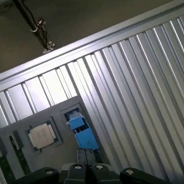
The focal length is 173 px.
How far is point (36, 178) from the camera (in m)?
0.09
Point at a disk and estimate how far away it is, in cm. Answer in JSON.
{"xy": [80, 130], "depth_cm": 20.2}
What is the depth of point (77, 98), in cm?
35.6
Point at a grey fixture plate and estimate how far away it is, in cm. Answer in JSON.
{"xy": [58, 110], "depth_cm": 35.3}
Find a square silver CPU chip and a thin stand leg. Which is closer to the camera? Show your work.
Square silver CPU chip: at (42, 135), depth ≈ 33.7 cm
Thin stand leg: at (28, 19), depth ≈ 45.2 cm
Compare the depths: 33.7 < 45.2
Closer: square silver CPU chip
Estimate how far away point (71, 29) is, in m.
1.21
